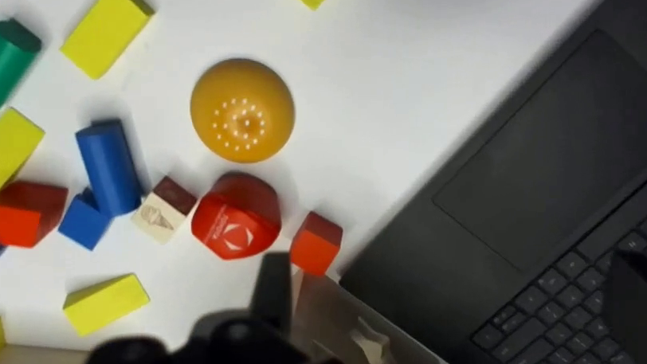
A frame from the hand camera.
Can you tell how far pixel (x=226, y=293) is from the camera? around 46.0cm
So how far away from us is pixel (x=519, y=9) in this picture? around 35.7cm
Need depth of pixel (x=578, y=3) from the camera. around 35.3cm
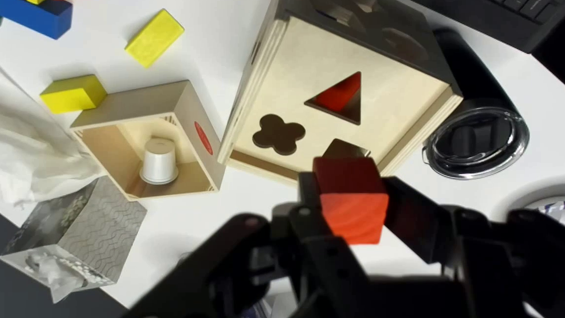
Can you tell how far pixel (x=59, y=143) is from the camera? around 47.2cm
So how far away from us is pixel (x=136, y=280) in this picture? around 81.4cm
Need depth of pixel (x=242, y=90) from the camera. around 27.7cm
